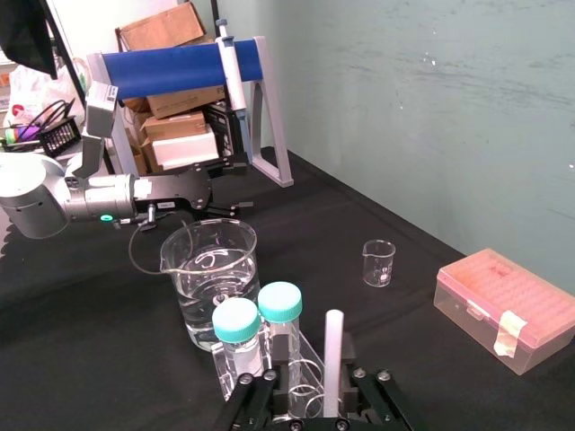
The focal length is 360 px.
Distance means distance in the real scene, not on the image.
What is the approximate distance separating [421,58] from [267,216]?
52.3 centimetres

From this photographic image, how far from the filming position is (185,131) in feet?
6.06

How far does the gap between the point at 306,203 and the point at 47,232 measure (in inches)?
16.00

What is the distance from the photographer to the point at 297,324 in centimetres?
28.3

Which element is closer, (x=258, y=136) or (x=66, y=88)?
(x=258, y=136)

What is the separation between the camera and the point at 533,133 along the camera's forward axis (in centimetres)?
63.6

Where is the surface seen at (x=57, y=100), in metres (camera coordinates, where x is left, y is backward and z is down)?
(0.856, -1.286, -0.445)

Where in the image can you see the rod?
[332,351]

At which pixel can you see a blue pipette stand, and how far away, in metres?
(184, 71), 0.595 metres

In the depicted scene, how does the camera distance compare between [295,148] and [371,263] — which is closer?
[371,263]

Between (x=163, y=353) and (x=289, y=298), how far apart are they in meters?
0.20

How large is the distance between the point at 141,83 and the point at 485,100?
0.64 m

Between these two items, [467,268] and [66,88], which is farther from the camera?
[66,88]

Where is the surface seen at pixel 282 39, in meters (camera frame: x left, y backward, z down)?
(0.032, -1.318, -0.680)

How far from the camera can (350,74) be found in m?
1.03

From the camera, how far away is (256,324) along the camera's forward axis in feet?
0.85

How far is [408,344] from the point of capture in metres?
0.38

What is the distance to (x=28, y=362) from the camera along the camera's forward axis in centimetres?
38.8

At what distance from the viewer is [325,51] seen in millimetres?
1105
